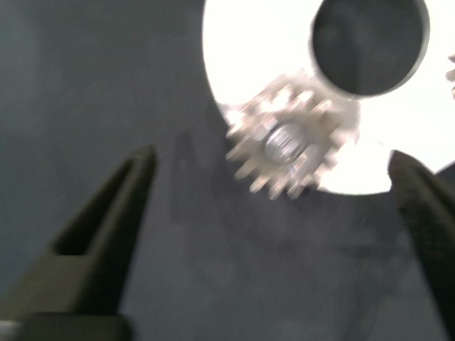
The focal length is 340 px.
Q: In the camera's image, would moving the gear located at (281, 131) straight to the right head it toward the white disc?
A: Yes
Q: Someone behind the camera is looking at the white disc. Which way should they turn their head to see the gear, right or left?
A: Left
